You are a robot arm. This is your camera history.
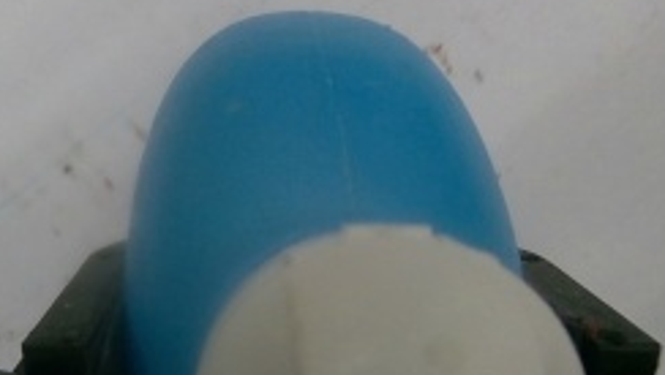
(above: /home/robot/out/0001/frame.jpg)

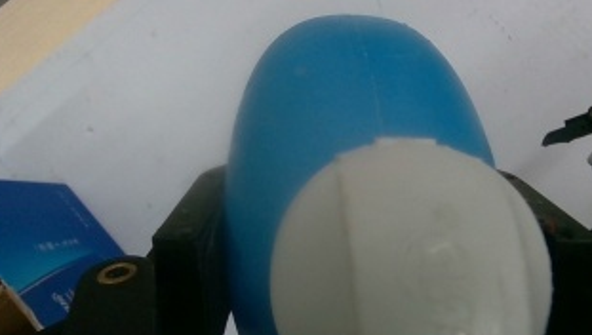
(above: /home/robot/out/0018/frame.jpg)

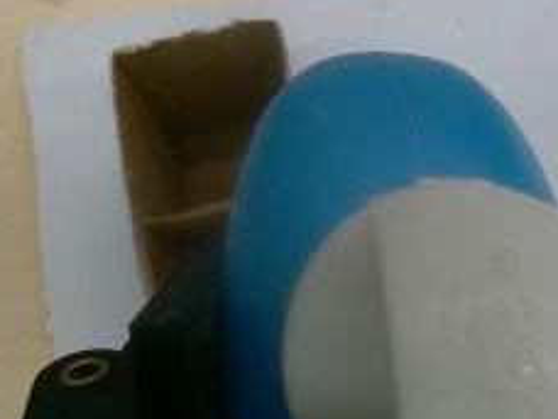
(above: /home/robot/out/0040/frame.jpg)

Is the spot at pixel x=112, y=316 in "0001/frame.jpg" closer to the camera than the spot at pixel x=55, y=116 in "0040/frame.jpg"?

Yep

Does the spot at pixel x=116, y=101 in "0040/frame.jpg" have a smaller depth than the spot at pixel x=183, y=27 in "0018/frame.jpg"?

Yep

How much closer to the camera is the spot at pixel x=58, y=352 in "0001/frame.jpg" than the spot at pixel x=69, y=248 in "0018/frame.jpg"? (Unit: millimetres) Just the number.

289

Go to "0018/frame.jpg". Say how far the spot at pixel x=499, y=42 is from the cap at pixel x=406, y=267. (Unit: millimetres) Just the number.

446

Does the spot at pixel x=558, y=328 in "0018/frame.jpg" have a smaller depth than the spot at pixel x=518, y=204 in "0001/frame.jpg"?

Yep

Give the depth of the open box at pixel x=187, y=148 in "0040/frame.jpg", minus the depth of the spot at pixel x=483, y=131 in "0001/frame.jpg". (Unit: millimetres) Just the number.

210

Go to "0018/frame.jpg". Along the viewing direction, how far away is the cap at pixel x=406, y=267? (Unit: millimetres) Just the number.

52

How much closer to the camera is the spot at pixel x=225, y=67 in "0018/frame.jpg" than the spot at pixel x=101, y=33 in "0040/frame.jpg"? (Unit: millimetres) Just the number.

71

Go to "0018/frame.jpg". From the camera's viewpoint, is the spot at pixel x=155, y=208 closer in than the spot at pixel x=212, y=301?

Nope

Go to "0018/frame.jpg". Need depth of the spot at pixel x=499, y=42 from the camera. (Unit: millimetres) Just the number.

423

